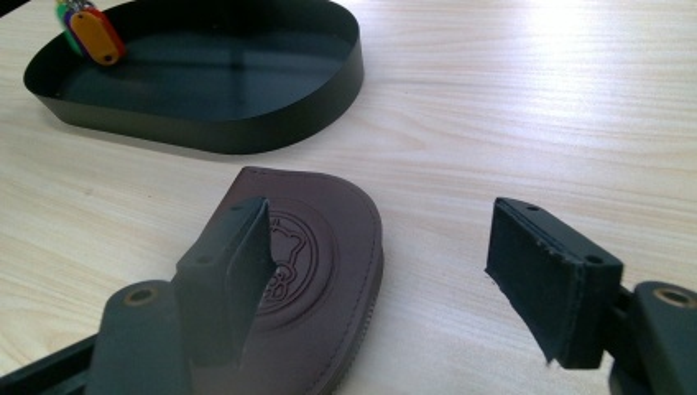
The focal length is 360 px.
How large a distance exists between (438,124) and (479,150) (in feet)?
0.11

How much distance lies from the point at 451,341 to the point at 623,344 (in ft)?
0.30

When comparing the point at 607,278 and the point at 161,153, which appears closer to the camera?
the point at 607,278

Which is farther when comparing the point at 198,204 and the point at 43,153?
the point at 43,153

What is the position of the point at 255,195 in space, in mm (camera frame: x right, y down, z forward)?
(-45, -1, 175)

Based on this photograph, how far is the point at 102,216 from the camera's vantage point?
0.724 ft

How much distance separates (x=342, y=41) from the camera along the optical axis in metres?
0.29

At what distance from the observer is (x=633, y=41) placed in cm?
24.5

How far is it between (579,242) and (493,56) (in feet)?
0.74

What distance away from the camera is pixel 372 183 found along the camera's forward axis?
204 mm

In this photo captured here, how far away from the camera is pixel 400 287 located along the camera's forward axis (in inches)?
6.48

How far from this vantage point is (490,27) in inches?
11.11

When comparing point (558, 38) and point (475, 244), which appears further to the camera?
point (558, 38)

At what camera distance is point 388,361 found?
0.479 feet

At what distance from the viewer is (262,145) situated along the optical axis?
229 mm

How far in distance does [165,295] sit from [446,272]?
13.0 cm

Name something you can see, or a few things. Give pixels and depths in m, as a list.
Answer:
- brown leather pouch (313, 272): 0.147 m
- black tray (245, 124): 0.215 m

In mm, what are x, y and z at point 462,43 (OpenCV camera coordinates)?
(89, -118, 275)
